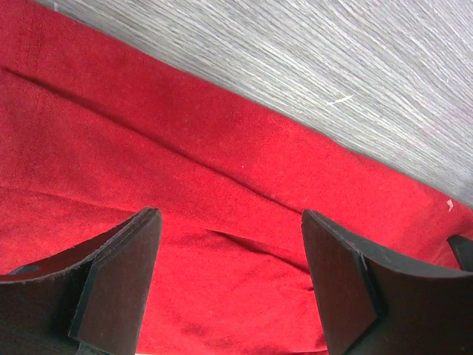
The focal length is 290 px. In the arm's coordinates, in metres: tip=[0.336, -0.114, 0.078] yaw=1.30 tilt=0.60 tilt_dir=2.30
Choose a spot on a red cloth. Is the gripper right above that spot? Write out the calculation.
Red cloth: pixel (112, 133)
Where the gripper would land: (201, 176)
Error right in the picture ≈ -0.052 m
Error up in the picture ≈ 0.034 m
Picture right, in the arm's axes = (cos(yaw), sin(yaw)) = (cos(1.30), sin(1.30)) = (0.267, 0.964)
Picture up, in the arm's axes = (-sin(yaw), cos(yaw)) = (-0.964, 0.267)
Move = error right × picture right + error up × picture up = -0.052 × (0.267, 0.964) + 0.034 × (-0.964, 0.267) = (-0.047, -0.041) m
Goal = tip + move = (0.336, -0.114) + (-0.047, -0.041) = (0.289, -0.155) m
Length of the move = √((-0.047)² + (-0.041)²) = 0.062 m
Lined up (within 0.02 m)? 0.062 ≥ 0.02, so no
